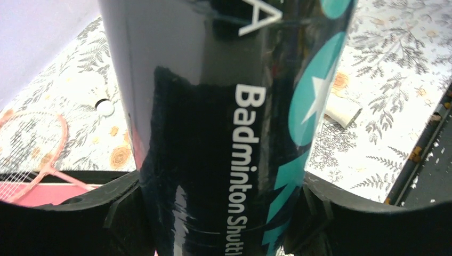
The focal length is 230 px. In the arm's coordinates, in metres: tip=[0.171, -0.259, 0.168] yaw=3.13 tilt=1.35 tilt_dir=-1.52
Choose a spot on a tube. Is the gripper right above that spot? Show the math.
Tube: pixel (225, 63)
Where the gripper would land: (223, 159)
Offset right in the image ≈ 0.029 m
Offset up in the image ≈ -0.016 m (measured parallel to the ground, though from here the point appears above the landing spot)
Image right, in the arm's axes = (cos(yaw), sin(yaw)) = (cos(3.13), sin(3.13)) = (-1.000, 0.012)
Image up, in the arm's axes = (-sin(yaw), cos(yaw)) = (-0.012, -1.000)
Move = offset right × image right + offset up × image up = 0.029 × (-1.000, 0.012) + (-0.016) × (-0.012, -1.000) = (-0.029, 0.016) m
Goal = tip + move = (0.171, -0.259) + (-0.029, 0.016) = (0.142, -0.243) m
Distance to move = √((-0.029)² + 0.016²) = 0.033 m
Lined up (within 0.02 m)? 0.033 ≥ 0.02, so no
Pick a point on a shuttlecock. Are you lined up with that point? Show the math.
Shuttlecock: pixel (85, 87)
Where the gripper would land: (223, 159)
Offset right in the image ≈ -0.343 m
Offset up in the image ≈ 0.238 m
Image right, in the arm's axes = (cos(yaw), sin(yaw)) = (cos(3.13), sin(3.13)) = (-1.000, 0.012)
Image up, in the arm's axes = (-sin(yaw), cos(yaw)) = (-0.012, -1.000)
Move = offset right × image right + offset up × image up = -0.343 × (-1.000, 0.012) + 0.238 × (-0.012, -1.000) = (0.340, -0.242) m
Goal = tip + move = (0.171, -0.259) + (0.340, -0.242) = (0.511, -0.501) m
Distance to move = √(0.340² + (-0.242)²) = 0.417 m
Lined up (within 0.02 m)? 0.417 ≥ 0.02, so no
